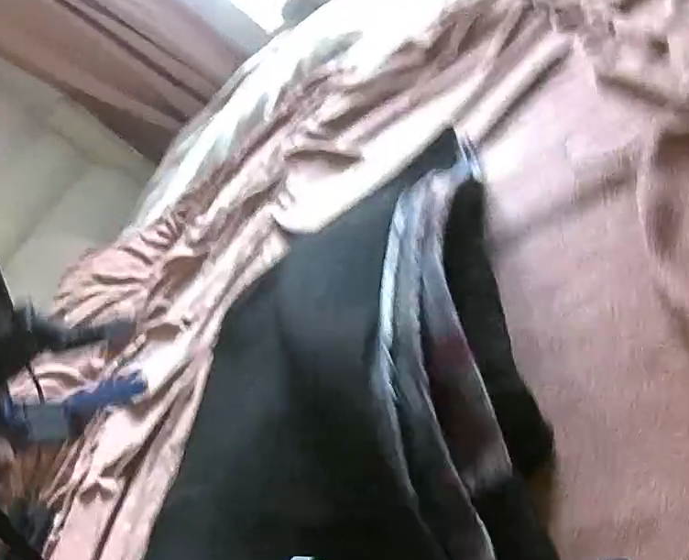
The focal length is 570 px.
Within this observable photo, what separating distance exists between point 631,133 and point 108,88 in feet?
6.745

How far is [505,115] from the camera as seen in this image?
416 millimetres

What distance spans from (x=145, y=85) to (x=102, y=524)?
1706 mm

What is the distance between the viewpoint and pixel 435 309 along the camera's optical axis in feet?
0.622

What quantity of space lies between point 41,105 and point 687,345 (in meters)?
2.323

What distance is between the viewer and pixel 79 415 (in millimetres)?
337

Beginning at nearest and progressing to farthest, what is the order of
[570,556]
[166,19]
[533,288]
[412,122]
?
[570,556]
[533,288]
[412,122]
[166,19]

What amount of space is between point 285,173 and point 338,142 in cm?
10.0

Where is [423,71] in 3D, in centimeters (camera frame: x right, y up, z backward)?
(7.7, 23.8, -61.2)

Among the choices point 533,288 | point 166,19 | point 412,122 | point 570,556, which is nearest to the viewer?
point 570,556

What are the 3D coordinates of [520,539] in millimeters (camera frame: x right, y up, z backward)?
(47, -69, -137)

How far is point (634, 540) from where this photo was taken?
0.124 m

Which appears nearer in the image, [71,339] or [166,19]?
[71,339]

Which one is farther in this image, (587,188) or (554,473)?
(587,188)

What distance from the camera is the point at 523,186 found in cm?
30.8

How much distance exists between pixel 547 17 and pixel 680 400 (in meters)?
0.469

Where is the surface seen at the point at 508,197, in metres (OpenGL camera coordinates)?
(0.089, 0.048, -0.310)

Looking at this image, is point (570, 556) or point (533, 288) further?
point (533, 288)

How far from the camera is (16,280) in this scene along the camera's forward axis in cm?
161.2

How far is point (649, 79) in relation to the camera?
0.958 feet

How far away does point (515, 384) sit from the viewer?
165mm

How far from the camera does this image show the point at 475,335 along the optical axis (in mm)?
188

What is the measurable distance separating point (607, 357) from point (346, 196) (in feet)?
1.339
